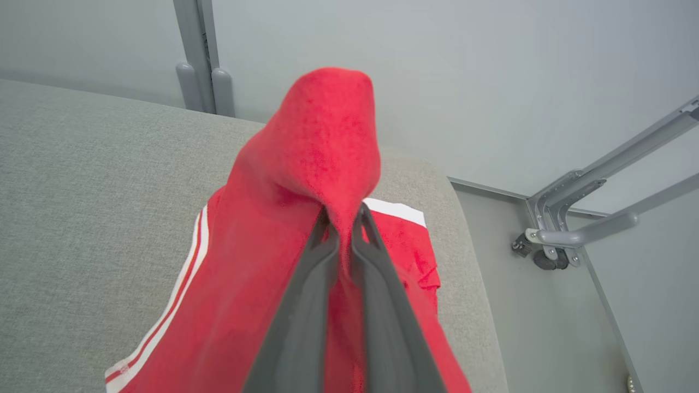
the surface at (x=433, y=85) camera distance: 0.570 metres
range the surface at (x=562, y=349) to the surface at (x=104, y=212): 0.813 metres
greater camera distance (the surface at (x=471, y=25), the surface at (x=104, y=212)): the surface at (x=471, y=25)
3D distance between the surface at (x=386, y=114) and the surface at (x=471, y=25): 0.239 metres
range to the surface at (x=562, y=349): 0.551 metres
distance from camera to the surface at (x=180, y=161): 0.282 metres
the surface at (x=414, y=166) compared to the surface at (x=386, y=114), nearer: the surface at (x=414, y=166)
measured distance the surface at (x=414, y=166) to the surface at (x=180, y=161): 0.291 metres
